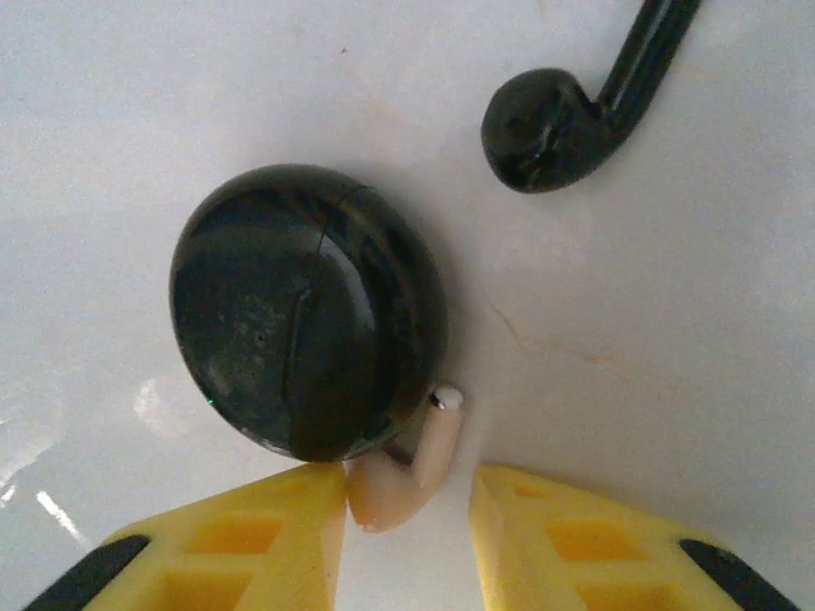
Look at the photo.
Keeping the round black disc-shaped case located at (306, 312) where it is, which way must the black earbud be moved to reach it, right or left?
left
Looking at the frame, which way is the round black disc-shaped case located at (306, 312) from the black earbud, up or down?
down
